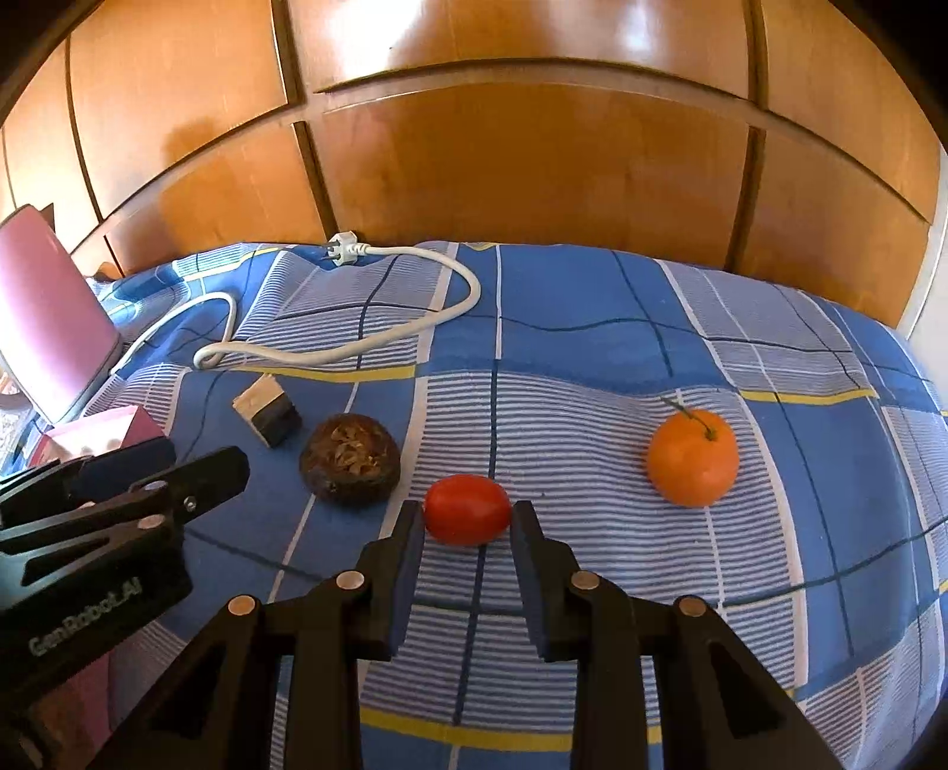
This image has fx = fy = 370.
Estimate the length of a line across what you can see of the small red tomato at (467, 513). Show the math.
True span: about 2.5 cm
Opposite edges: (467, 474), (467, 546)
Apparent span = 546 - 474 = 72 px
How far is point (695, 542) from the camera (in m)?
0.12
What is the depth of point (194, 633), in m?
0.10
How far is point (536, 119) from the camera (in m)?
0.21
